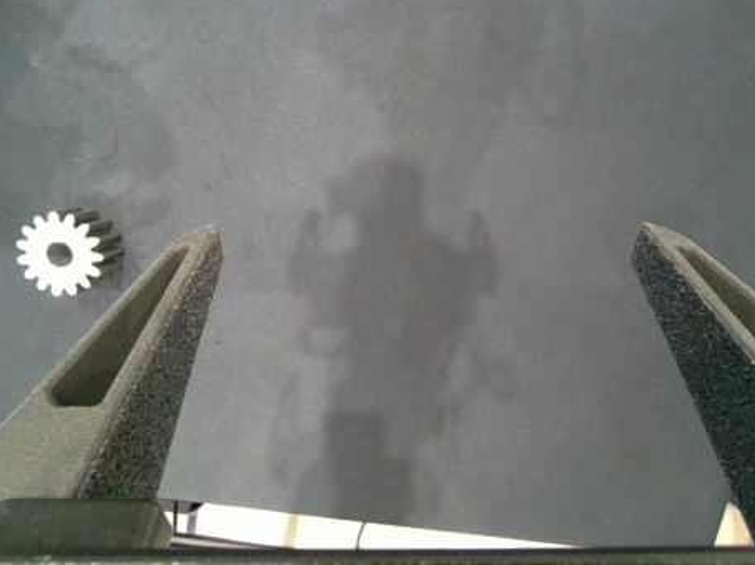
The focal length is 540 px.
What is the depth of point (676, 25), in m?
0.328
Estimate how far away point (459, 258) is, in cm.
35.3
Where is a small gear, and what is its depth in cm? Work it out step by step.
Position in the image: (74, 246)
Opposite edges: (46, 217), (91, 283)
Size in pixels = √((91 − 46)² + (283 − 217)²) = 80 px
Actual size ≈ 4.6 cm
Distance from the camera = focal length × actual size / size in pixels = 540 × 4.6 / 80 = 31.1 cm
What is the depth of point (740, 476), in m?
0.088
